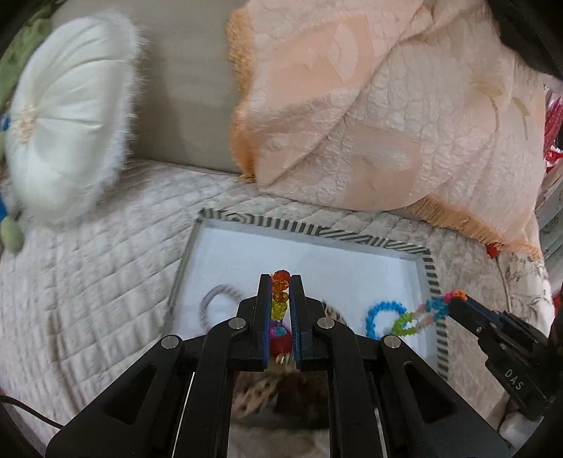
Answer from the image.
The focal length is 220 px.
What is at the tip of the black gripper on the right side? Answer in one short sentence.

A multicoloured strip is at its tip.

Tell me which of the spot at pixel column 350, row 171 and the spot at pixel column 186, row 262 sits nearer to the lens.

The spot at pixel column 186, row 262.

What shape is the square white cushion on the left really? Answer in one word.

Round

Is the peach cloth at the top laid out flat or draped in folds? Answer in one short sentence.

It is draped in loose folds.

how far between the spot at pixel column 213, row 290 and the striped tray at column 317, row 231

5.6 inches.

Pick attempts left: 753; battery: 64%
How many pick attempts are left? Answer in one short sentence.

There are 753 pick attempts left.

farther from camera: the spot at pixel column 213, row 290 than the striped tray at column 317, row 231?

No.

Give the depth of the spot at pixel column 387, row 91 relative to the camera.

8.5 inches.

